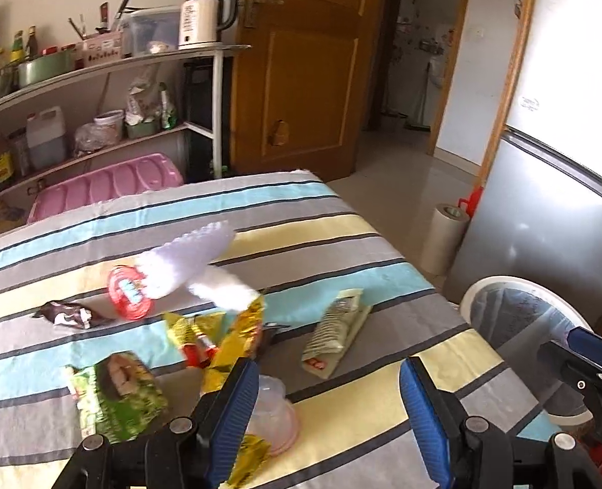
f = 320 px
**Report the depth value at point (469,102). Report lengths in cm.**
206.4 cm

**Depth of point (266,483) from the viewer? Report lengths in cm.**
13.9 cm

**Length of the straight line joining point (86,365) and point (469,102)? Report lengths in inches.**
105.9 in

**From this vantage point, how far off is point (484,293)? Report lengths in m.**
0.370 m

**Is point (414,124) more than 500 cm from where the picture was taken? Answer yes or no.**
no

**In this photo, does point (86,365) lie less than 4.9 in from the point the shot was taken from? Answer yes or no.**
no

